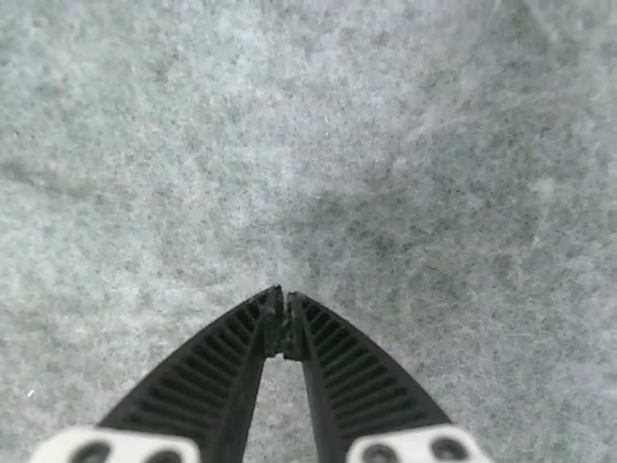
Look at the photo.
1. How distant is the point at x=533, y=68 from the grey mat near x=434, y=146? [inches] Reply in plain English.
Taking depth into account, the grey mat near x=434, y=146 and the point at x=533, y=68 are 1.4 inches apart.
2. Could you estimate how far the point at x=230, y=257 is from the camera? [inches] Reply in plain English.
The estimated depth of the point at x=230, y=257 from the camera is 5.4 inches.
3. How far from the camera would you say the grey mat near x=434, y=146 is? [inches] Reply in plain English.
The estimated depth of the grey mat near x=434, y=146 from the camera is 5.3 inches.
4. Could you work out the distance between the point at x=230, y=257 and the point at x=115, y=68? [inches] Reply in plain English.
Straight-line distance, the point at x=230, y=257 to the point at x=115, y=68: 2.7 inches.
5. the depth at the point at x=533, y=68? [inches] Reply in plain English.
Seen from the camera, the point at x=533, y=68 lies at a depth of 5.2 inches.
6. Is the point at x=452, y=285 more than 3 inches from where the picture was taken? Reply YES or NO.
YES.
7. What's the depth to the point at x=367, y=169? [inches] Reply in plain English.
Measured from the camera, the point at x=367, y=169 is 5.4 inches away.
